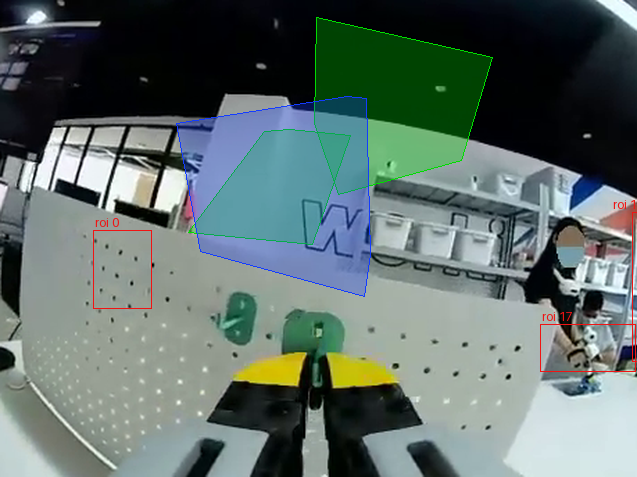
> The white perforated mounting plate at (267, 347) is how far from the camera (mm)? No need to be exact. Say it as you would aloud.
Two hundred twenty-four millimetres
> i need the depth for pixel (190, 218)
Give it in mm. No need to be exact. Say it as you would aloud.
Two thousand six hundred twelve millimetres
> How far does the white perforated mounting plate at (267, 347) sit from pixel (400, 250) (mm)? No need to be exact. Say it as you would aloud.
One thousand nine hundred forty-four millimetres
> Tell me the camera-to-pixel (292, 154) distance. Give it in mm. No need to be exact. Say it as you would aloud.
Two thousand eight hundred fifty-five millimetres
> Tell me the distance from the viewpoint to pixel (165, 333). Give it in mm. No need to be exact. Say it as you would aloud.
Two hundred forty millimetres
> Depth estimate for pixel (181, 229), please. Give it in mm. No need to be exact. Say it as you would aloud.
Two thousand five hundred eighty-two millimetres
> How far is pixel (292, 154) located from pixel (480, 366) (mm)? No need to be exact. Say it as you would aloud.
Two thousand eight hundred forty-eight millimetres
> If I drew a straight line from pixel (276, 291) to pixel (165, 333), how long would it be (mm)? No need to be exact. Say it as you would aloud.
One hundred twenty-one millimetres
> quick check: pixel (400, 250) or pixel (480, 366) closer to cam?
Pixel (480, 366)
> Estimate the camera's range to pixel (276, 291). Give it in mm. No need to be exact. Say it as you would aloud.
Two hundred twenty-six millimetres
